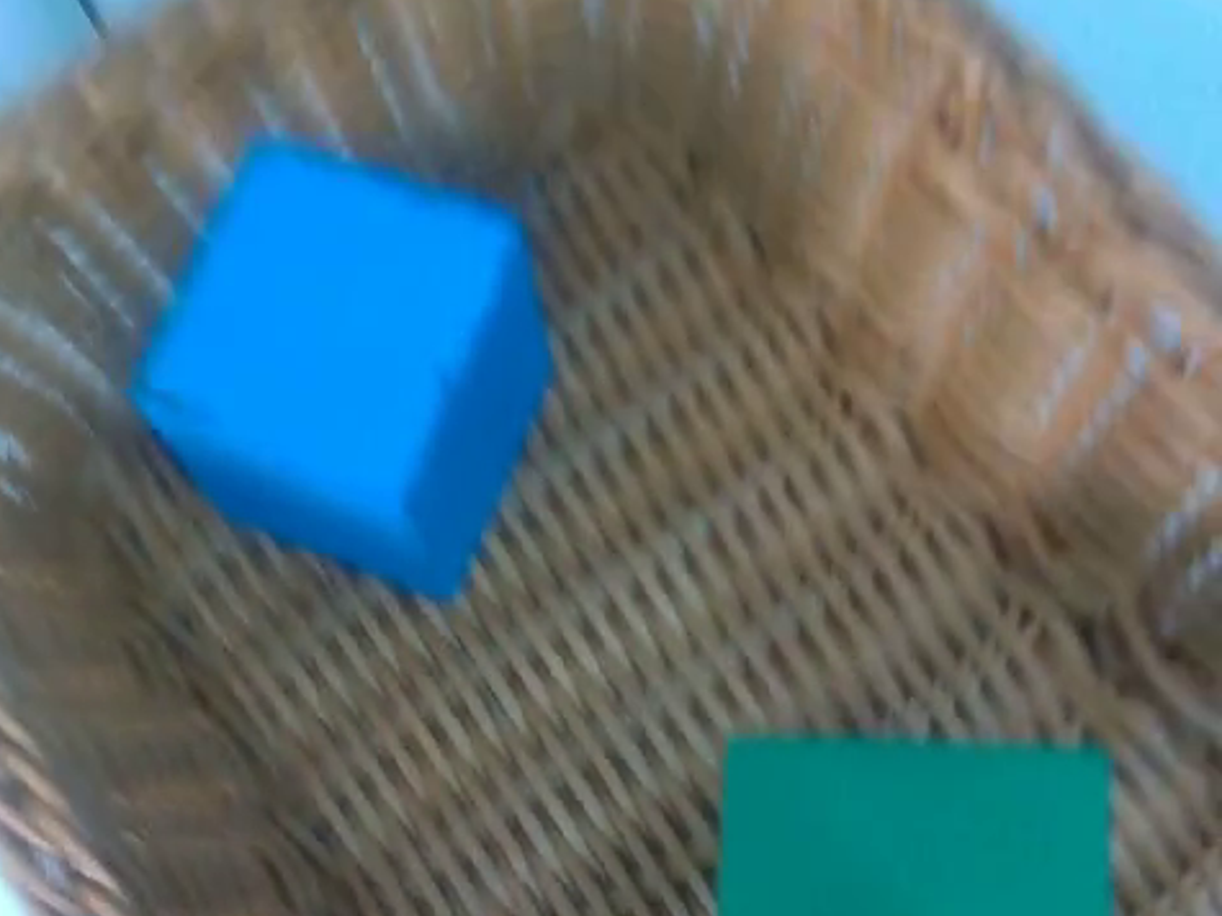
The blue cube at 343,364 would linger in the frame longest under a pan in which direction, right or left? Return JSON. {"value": "left"}
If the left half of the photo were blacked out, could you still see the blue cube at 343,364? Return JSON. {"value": "no"}
